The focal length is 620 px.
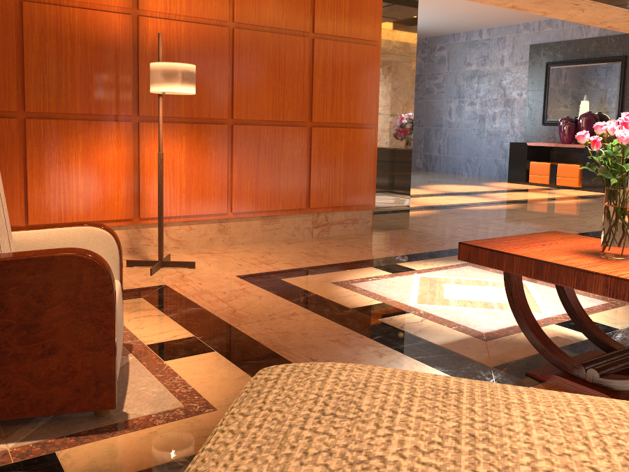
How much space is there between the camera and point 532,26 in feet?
43.0

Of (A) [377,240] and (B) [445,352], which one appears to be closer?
(B) [445,352]

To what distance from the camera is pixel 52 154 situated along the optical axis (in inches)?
176

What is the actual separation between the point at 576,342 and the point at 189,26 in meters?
3.64

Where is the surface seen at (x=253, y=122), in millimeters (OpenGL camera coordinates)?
(-531, 983, -5341)

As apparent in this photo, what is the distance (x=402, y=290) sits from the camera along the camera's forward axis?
159 inches

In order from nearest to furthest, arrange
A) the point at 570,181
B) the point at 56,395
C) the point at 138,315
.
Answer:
the point at 56,395
the point at 138,315
the point at 570,181

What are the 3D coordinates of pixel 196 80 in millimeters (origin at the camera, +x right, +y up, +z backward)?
(-955, 1263, -4977)

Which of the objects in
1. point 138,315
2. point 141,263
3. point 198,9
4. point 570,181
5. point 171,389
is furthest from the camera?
point 570,181

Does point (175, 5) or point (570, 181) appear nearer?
point (175, 5)

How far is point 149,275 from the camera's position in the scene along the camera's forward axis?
4307mm

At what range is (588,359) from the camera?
2.85m

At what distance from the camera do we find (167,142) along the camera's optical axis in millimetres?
4929

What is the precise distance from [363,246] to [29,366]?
3.71 meters

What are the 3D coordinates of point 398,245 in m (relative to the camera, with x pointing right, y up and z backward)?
(0.76, -0.09, -5.60)

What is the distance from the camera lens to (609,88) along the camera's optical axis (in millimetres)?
11729

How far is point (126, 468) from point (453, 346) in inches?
65.6

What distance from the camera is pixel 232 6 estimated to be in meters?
5.06

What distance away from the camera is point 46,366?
2.12 metres

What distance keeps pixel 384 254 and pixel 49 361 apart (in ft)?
11.3

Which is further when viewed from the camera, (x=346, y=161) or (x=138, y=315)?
(x=346, y=161)

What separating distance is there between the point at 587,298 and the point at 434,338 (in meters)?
1.40

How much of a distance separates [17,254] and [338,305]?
1.98 metres
